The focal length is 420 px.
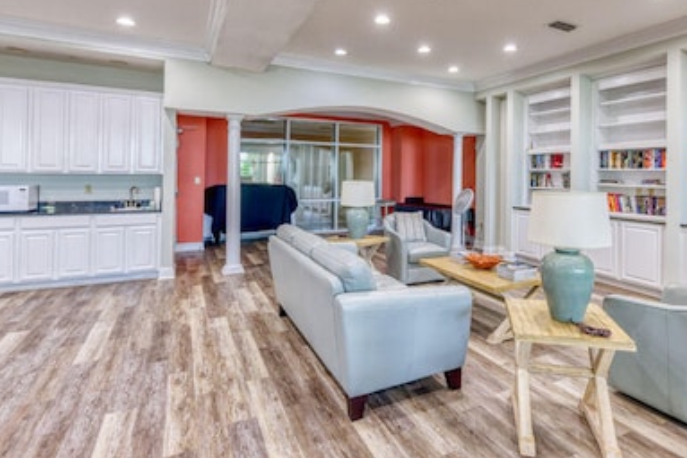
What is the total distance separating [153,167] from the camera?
5602 mm

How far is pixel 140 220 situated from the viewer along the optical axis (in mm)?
5399

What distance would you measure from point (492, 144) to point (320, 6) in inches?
153

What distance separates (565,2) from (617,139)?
2373 millimetres

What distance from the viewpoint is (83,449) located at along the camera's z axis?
2.35 meters

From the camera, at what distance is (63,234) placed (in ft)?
17.0

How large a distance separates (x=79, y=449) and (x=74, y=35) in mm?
4199

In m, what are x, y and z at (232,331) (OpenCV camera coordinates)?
(-0.88, 0.81, 3.83)

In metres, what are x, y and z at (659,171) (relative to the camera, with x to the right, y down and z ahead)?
(3.64, -0.66, 4.37)

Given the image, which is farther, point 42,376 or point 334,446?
point 42,376

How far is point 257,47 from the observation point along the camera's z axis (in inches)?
168

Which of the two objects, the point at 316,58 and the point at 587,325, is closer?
the point at 587,325

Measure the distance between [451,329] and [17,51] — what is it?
223 inches

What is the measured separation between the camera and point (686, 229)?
385 centimetres

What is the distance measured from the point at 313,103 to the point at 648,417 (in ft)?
15.9

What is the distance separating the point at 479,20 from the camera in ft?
12.5

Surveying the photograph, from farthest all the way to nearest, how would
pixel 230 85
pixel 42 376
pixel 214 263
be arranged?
1. pixel 214 263
2. pixel 230 85
3. pixel 42 376

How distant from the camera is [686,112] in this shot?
12.1 feet

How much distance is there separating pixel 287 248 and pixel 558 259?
6.71ft

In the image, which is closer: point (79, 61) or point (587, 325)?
point (587, 325)

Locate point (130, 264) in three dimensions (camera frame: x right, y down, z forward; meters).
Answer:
(-2.42, 0.35, 5.44)

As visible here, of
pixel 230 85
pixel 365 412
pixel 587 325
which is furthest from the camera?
pixel 230 85

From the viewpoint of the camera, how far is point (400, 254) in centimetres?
480
